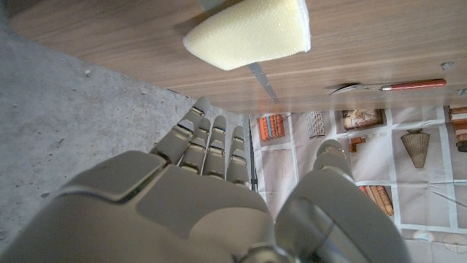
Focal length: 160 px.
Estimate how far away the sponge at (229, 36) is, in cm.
13.3
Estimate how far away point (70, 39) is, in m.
0.18
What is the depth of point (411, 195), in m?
0.61
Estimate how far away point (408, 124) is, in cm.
61.2
